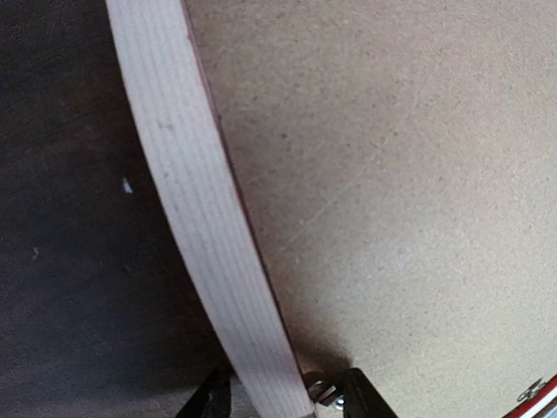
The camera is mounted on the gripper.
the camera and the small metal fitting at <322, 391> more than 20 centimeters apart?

no

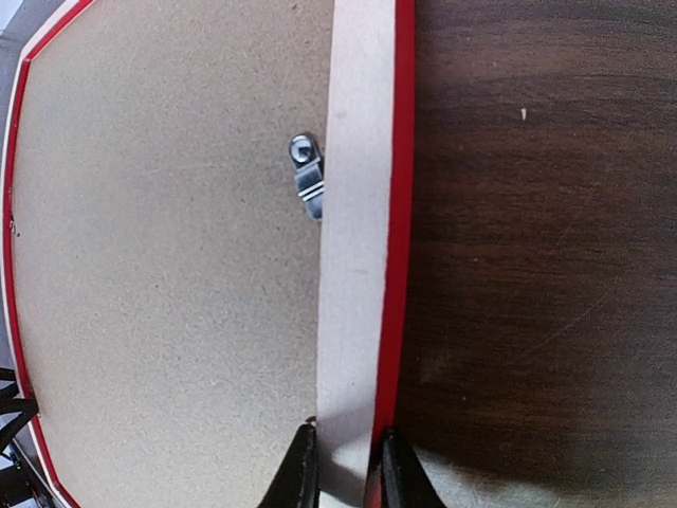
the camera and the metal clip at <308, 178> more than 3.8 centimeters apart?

yes

